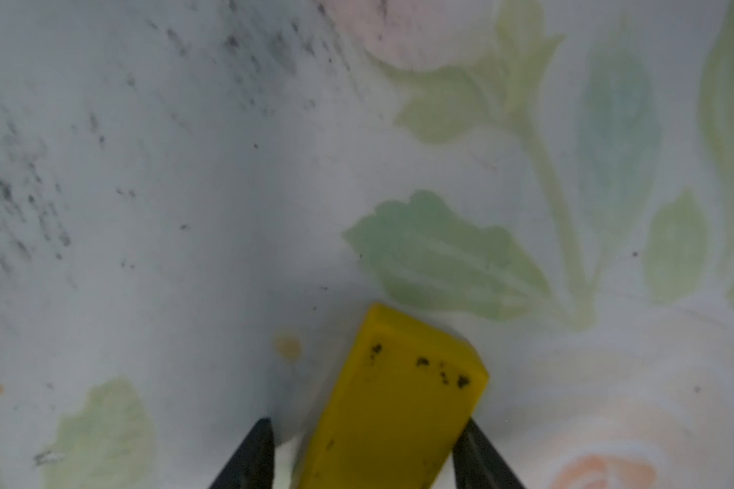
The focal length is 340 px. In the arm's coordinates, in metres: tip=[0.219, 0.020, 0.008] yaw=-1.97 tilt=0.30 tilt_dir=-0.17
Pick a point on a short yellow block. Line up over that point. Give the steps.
Short yellow block: pixel (410, 372)
Where the gripper would land: (352, 427)
Gap right in the picture: about 0.013 m
Gap up in the picture: about 0.023 m
Picture right, in the arm's axes = (cos(yaw), sin(yaw)) = (cos(-1.97), sin(-1.97)) = (-0.389, -0.921)
Picture up, in the arm's axes = (-sin(yaw), cos(yaw)) = (0.921, -0.389)
Move = gap right * picture right + gap up * picture up = 0.013 * (-0.389, -0.921) + 0.023 * (0.921, -0.389) = (0.016, -0.021) m
Goal = tip + move = (0.219, 0.020) + (0.016, -0.021) = (0.235, -0.001) m
Distance to move = sqrt(0.016^2 + (-0.021)^2) = 0.026 m
Lined up before the move (within 0.02 m)? 0.026 >= 0.02, so no
